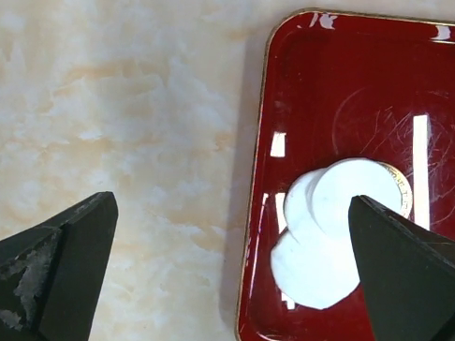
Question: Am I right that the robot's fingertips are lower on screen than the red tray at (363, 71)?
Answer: yes

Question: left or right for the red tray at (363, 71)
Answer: right

